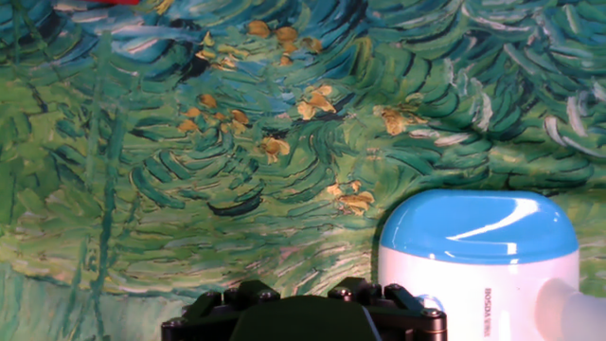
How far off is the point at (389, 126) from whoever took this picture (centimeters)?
I'd estimate 32.9 cm.
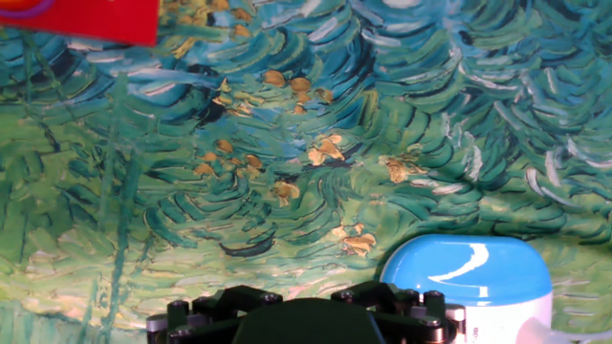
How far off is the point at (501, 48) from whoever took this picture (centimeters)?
I'd estimate 38.3 cm.
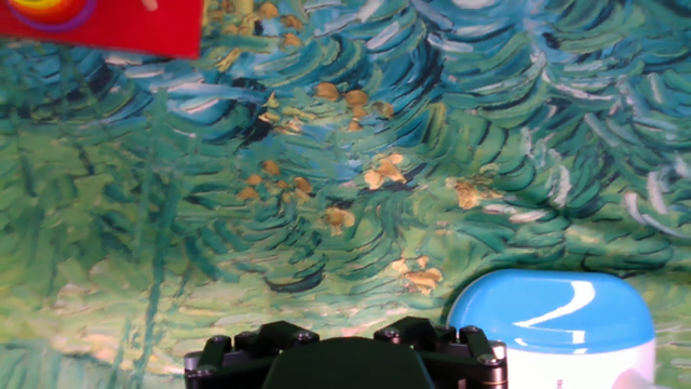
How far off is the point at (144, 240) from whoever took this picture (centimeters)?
I'd estimate 32.6 cm.
